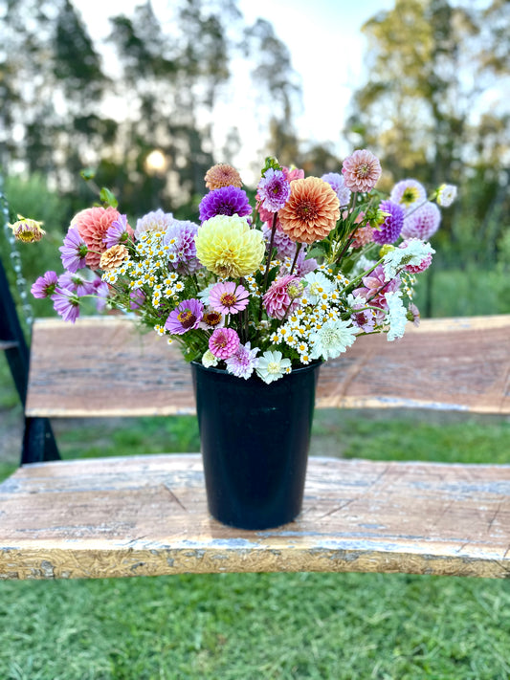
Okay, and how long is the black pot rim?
~20.9 cm
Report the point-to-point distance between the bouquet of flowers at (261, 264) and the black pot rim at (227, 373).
~17.6 cm
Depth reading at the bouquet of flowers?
~116.7 cm
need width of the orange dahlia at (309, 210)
~9.1 cm
